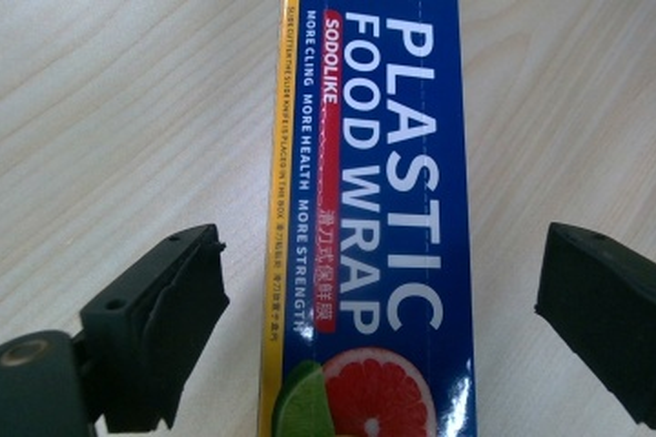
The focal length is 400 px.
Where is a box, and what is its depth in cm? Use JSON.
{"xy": [367, 341], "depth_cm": 9.2}
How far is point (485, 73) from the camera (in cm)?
17.2
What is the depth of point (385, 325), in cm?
9.3
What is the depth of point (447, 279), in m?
0.098
